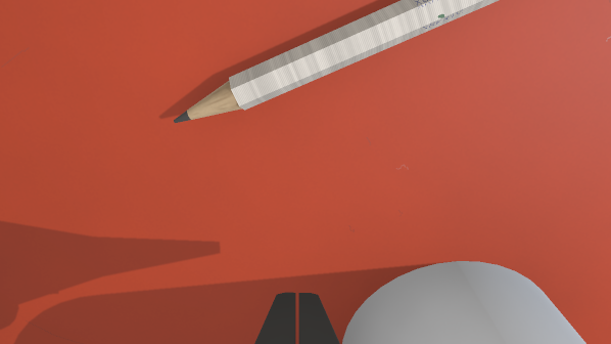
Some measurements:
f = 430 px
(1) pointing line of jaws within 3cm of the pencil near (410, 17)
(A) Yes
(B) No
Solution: (B) No
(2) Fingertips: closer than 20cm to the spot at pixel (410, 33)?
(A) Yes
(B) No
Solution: (A) Yes
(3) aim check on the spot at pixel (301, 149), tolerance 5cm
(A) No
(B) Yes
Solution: (B) Yes
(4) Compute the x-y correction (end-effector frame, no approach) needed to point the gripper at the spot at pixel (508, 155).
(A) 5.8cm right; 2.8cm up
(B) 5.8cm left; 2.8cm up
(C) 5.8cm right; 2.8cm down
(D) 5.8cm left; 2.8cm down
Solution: (A) 5.8cm right; 2.8cm up
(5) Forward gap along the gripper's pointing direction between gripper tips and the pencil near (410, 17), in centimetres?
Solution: 1.7cm
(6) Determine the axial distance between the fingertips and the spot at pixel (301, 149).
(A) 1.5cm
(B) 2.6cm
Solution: (B) 2.6cm
